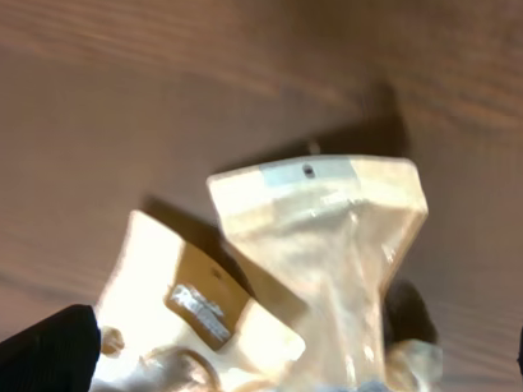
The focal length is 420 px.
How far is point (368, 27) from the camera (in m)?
0.310
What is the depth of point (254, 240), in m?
0.311
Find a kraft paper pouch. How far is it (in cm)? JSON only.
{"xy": [198, 349], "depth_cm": 31.2}
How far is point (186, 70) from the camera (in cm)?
32.3
